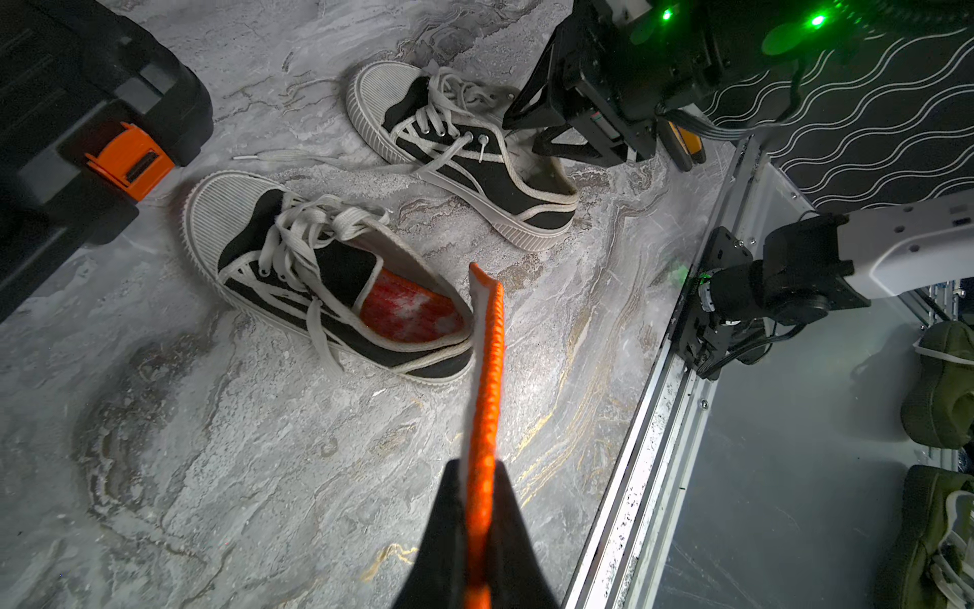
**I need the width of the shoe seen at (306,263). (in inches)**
4.0 in

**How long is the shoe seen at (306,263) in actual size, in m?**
0.232 m

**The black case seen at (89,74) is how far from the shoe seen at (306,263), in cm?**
16.0 cm

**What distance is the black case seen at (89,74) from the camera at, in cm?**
20.2 cm

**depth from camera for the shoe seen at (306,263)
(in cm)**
22.3 cm

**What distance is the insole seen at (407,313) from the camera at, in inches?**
10.7 in

